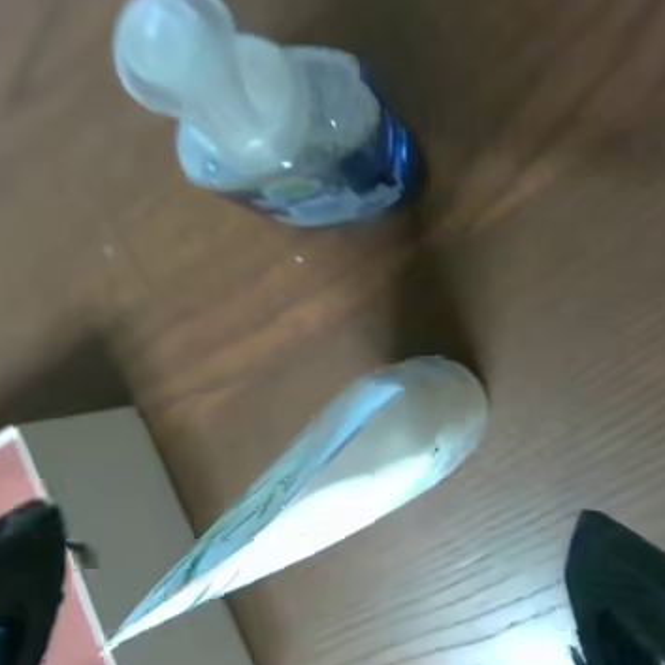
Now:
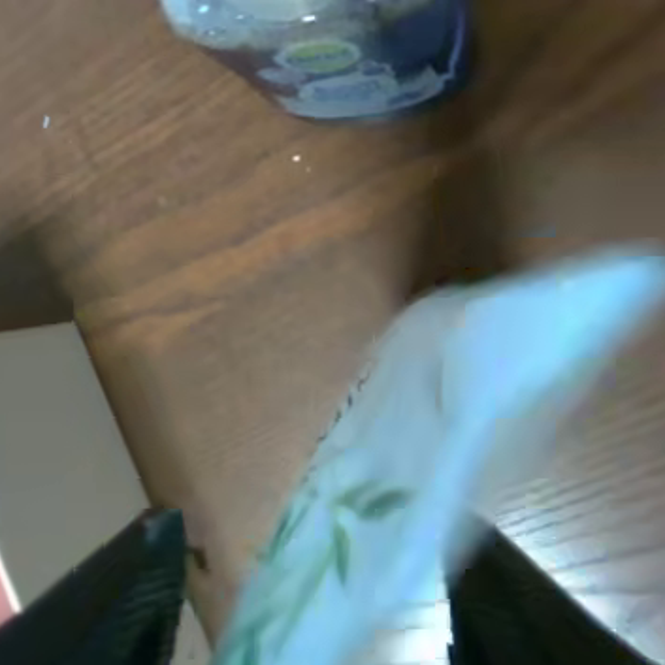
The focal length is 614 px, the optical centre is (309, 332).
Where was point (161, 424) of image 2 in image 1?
[206, 484]
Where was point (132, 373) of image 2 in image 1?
[182, 443]
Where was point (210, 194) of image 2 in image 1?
[234, 293]
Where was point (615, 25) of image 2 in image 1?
[529, 135]
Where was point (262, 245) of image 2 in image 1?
[278, 329]
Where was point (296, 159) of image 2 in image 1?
[298, 259]
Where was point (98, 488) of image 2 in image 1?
[156, 537]
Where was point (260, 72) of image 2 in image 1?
[255, 202]
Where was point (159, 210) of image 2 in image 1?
[196, 309]
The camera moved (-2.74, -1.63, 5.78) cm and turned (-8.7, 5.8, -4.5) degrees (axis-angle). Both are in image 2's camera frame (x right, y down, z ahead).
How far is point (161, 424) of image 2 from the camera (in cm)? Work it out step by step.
Same point in image 1: (206, 484)
Lens distortion: small
Without the rotation = (206, 484) rotated by (8.7, -5.8, 4.5) degrees = (136, 379)
Disparity in y = 379 - 424 = -45 px
Pixels from centre = 379 - 332 = 47 px
Depth = (focal length * move down - pixels from centre * move ahead) / disparity = (614 * (-1.63) - 47 * 5.78) / (-45) = (-1000.82 - 271.66) / (-45) = -1272.48 / (-45) = 28.3 cm
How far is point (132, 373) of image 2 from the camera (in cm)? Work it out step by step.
Same point in image 1: (182, 443)
Lens distortion: small
Without the rotation = (182, 443) rotated by (8.7, -5.8, 4.5) degrees = (113, 337)
Disparity in y = 337 - 373 = -36 px
Pixels from centre = 337 - 332 = 5 px
Depth = (focal length * move down - pixels from centre * move ahead) / disparity = (614 * (-1.63) - 5 * 5.78) / (-36) = (-1000.82 - 28.9) / (-36) = -1029.72 / (-36) = 28.6 cm
